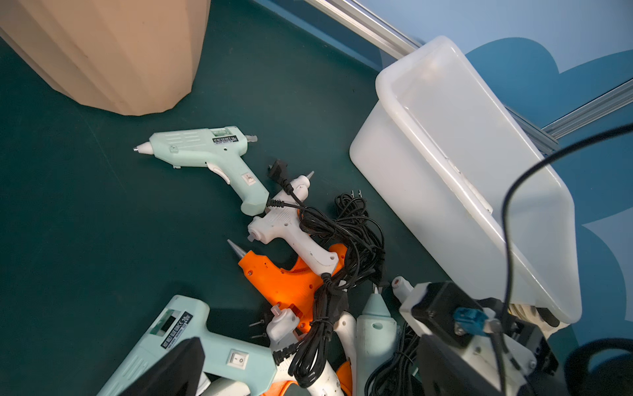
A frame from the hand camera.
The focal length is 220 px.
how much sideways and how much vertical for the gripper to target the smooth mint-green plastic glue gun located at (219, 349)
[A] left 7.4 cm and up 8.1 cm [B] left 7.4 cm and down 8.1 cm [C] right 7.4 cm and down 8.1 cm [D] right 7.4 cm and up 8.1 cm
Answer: B
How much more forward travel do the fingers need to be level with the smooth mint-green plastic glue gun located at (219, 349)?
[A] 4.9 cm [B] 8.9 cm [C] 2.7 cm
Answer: A
